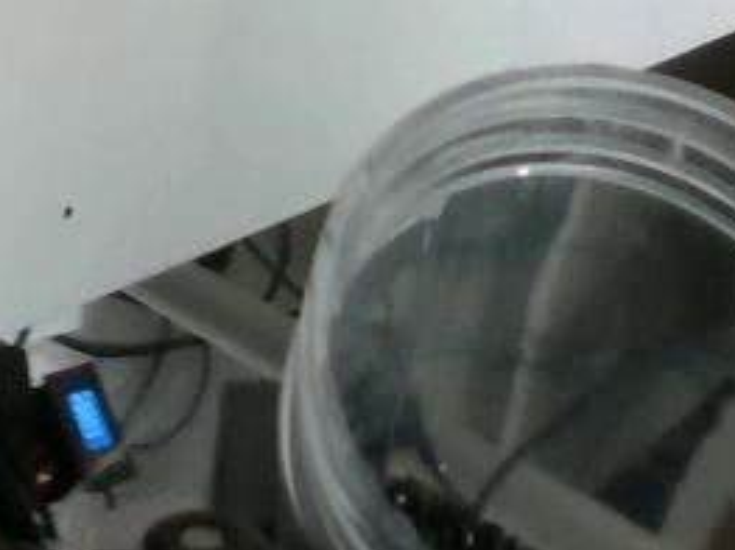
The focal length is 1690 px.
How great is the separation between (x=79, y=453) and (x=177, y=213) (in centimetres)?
41.8

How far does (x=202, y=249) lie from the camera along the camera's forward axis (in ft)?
1.51

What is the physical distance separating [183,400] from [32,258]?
3.558ft

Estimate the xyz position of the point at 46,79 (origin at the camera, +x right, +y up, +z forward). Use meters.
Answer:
(-0.074, 0.045, 0.383)

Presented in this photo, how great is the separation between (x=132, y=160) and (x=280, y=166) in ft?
0.21

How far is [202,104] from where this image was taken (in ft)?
1.43

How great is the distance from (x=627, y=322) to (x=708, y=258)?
12 mm

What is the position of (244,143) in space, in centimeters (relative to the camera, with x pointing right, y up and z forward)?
(-3.3, 3.6, 45.6)

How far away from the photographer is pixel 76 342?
1316 mm

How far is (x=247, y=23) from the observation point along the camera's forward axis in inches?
17.10

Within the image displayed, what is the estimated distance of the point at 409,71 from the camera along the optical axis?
19.99 inches

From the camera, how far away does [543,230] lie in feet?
0.69

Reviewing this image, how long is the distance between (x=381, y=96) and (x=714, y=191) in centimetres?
30.0

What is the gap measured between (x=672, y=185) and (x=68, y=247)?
235 millimetres

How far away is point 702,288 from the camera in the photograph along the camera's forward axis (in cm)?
20.8

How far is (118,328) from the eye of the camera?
1.36m

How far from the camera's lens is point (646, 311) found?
0.21m

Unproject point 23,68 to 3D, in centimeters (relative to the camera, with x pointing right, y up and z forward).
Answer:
(-7.7, 4.7, 37.6)
